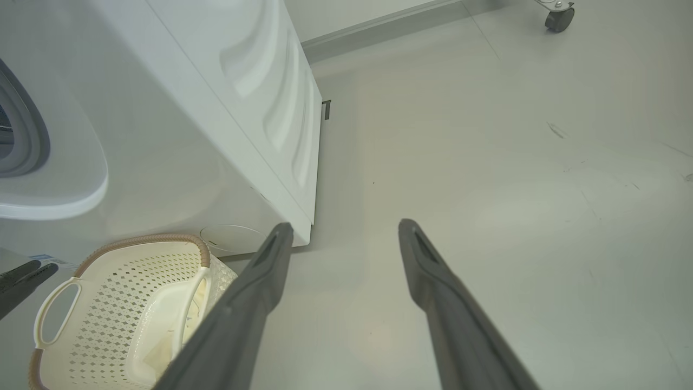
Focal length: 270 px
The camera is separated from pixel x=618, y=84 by 48.9 centimetres.
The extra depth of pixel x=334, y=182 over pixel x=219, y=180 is 24.1 centimetres.
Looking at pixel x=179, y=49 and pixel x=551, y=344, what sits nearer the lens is pixel x=179, y=49.
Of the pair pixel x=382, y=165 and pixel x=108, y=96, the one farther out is pixel x=382, y=165.
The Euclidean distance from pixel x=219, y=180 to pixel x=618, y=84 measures 72.9 centimetres.
